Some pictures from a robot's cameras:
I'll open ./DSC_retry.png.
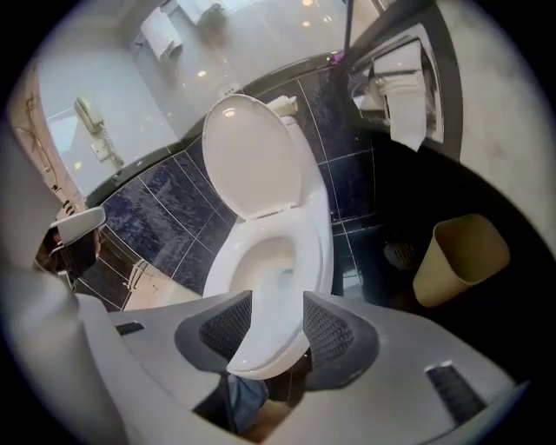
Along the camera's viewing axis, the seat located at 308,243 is three hundred twenty-two millimetres out.
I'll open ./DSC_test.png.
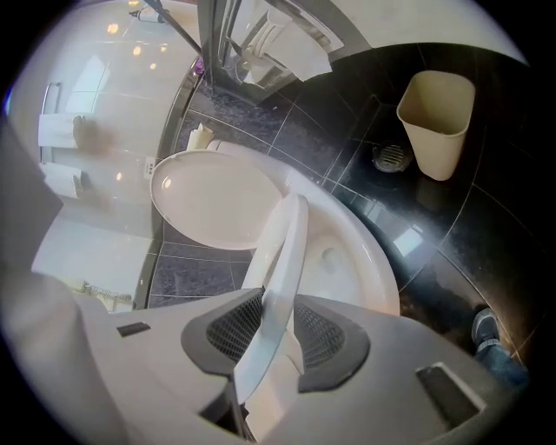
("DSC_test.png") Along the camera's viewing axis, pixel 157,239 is five hundred ninety-six millimetres out.
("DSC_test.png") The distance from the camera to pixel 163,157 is four hundred fifteen millimetres.
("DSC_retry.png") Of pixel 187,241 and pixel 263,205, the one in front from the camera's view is pixel 263,205.
